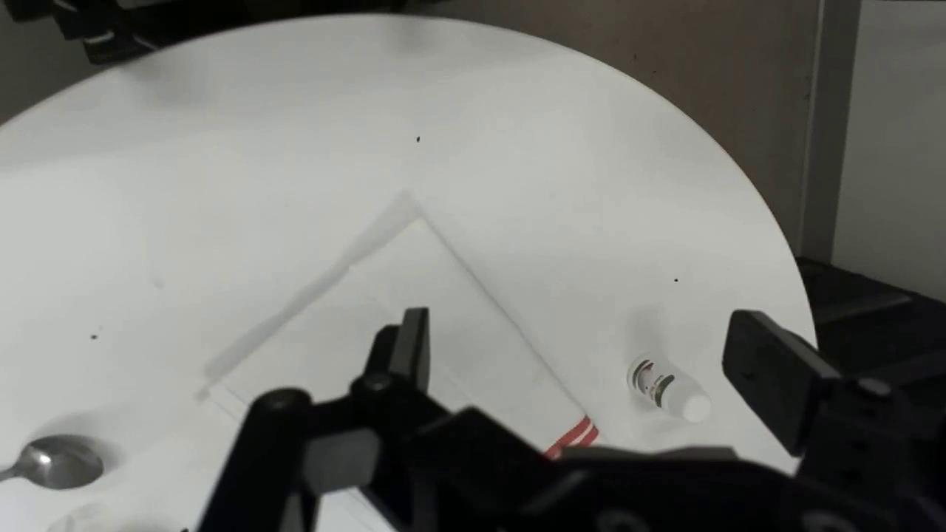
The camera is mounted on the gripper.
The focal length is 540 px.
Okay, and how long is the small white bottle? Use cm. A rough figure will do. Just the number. 8
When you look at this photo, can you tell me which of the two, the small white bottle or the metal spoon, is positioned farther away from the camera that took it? small white bottle
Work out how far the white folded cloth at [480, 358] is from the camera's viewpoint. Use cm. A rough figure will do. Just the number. 45
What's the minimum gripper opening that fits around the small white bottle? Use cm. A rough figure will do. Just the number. 4
